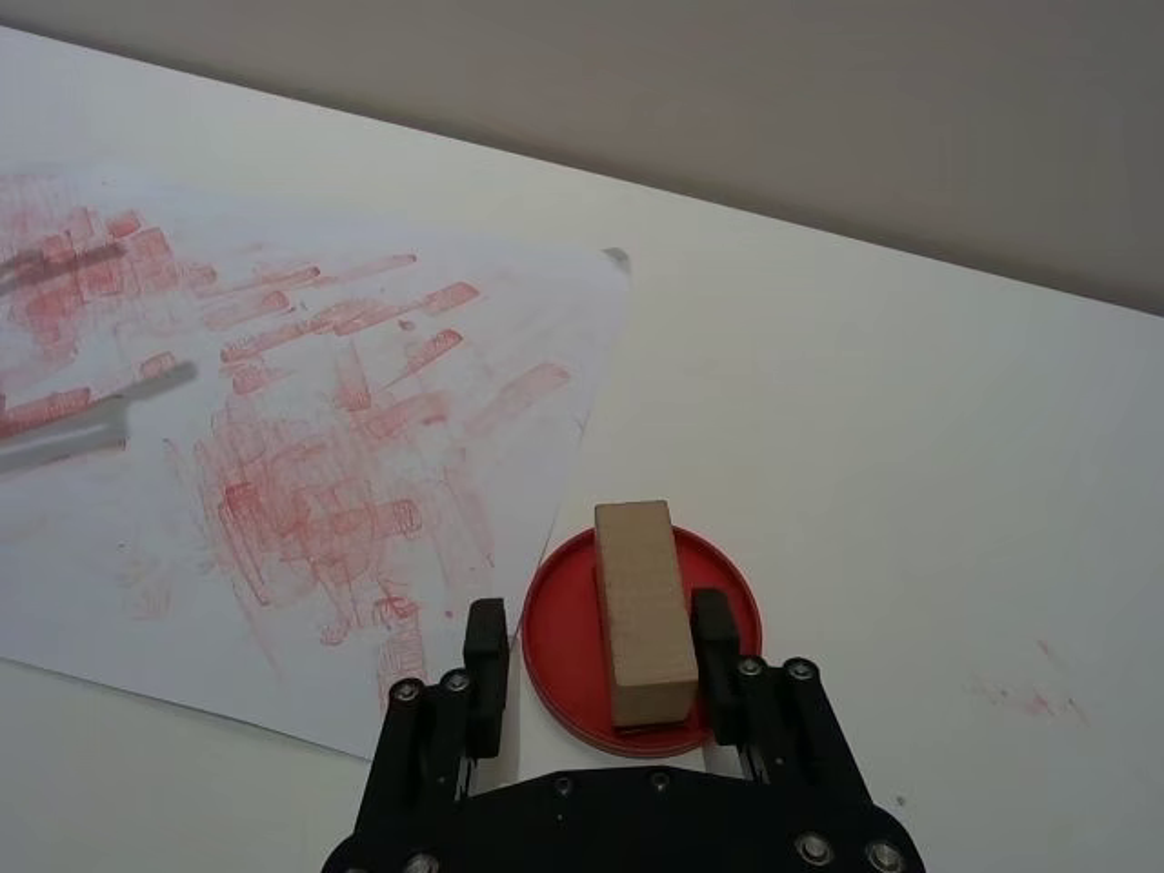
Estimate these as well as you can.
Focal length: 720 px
> need width of the stamp @ (642, 610)
[mm] Just the number.
20
> Need the stamp @ (642, 610)'s length. [mm] Just the number.
52
> which is nearer, the paper @ (273, 419) or the stamp @ (642, 610)
stamp
> What's the spatial distance between the paper @ (273, 419) and the stamp @ (642, 610)? [mm] Just the number.
152
